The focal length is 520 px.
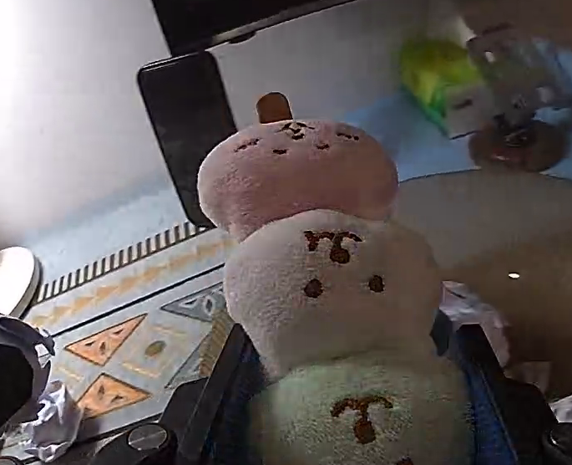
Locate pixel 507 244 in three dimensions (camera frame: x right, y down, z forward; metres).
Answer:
(0.135, 0.008, 0.294)

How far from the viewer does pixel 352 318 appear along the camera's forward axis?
10.2cm

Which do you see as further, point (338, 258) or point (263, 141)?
point (263, 141)

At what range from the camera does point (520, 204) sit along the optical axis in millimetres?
293

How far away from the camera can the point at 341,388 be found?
0.093 meters

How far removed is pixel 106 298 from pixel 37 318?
3.29 inches

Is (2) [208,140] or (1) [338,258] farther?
(2) [208,140]

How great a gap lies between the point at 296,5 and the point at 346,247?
34.4cm

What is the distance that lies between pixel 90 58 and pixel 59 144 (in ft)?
0.332

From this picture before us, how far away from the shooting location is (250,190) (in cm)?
12.8

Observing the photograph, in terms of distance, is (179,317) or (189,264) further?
(189,264)

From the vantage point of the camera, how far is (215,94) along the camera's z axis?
0.398m

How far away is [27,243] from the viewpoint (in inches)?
22.29

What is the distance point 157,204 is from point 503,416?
0.494m

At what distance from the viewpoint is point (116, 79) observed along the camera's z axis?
50.0 cm

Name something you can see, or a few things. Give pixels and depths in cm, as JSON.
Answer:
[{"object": "plush", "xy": [336, 314], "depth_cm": 10.2}]

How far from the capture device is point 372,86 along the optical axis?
566mm

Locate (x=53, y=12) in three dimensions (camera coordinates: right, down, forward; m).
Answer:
(-0.239, -0.214, 0.445)
